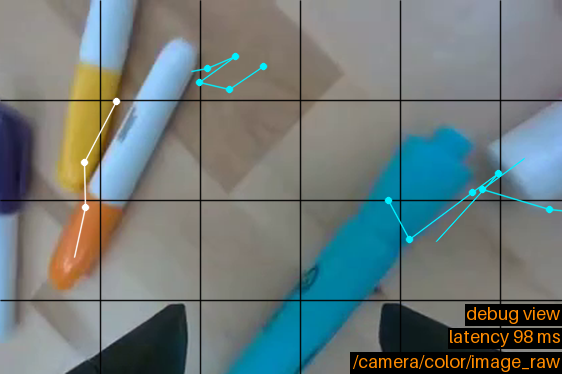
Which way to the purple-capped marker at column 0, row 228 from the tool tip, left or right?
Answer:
I'd say left.
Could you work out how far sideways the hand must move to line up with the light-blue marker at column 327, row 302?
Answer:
Approximately 1.2 centimetres right.
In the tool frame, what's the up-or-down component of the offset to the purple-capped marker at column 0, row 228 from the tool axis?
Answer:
It's 0.9 centimetres up.
